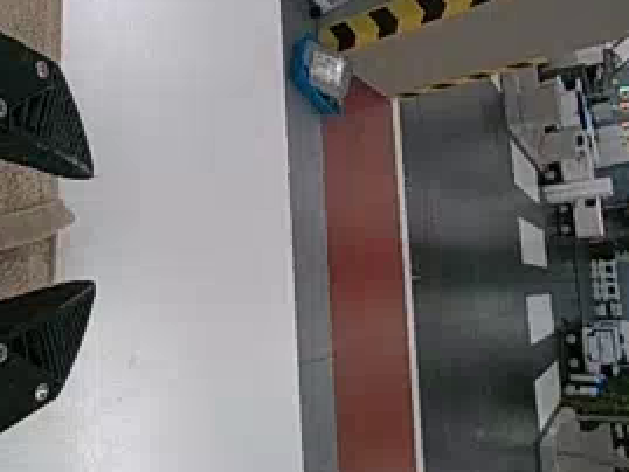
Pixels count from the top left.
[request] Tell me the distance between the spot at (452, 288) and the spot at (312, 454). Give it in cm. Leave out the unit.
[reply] 212
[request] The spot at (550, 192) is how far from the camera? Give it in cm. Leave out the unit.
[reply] 838
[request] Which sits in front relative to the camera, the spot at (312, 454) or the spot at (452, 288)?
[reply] spot at (312, 454)
